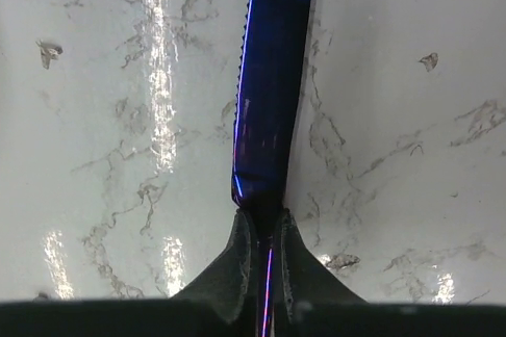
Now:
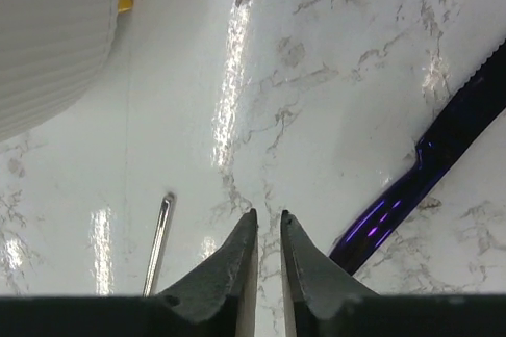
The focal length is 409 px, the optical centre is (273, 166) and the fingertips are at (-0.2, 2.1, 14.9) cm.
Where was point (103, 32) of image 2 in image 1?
out of view
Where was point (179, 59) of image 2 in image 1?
out of view
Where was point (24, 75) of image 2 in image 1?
out of view
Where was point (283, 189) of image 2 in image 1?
[174, 271]
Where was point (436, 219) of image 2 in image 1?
[358, 276]
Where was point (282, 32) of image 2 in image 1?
[115, 94]
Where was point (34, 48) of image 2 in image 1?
out of view
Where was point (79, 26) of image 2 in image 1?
out of view
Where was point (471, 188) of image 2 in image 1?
[389, 239]
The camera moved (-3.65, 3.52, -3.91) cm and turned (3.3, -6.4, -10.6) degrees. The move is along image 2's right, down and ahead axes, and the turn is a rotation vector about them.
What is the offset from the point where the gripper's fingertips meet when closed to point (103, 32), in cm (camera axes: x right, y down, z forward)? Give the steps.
Same point in image 1: out of view, so can't triangulate
Estimated depth ~ 17.1 cm
Right of the camera = (x - centre x) * depth / focal length = (103 - 273) * 17.1 / 409 = -7.1 cm
Down from the camera = (y - centre y) * depth / focal length = (32 - 166) * 17.1 / 409 = -5.6 cm
From the fingertips = (right, down, depth) - fingertips = (-7.1, -5.6, 17.1) - (-0.2, 2.1, 14.9) = (-6.9, -7.7, 2.2) cm
Would the fingertips close on that exact spot? no
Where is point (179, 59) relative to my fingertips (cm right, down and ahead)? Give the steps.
Same point in image 1: out of view, so can't triangulate
Estimated depth ~ 19.8 cm
Right of the camera = (x - centre x) * depth / focal length = (179 - 273) * 19.8 / 409 = -4.6 cm
Down from the camera = (y - centre y) * depth / focal length = (59 - 166) * 19.8 / 409 = -5.2 cm
From the fingertips = (right, down, depth) - fingertips = (-4.6, -5.2, 19.8) - (-0.2, 2.1, 14.9) = (-4.4, -7.3, 4.9) cm
Would the fingertips close on that exact spot? no
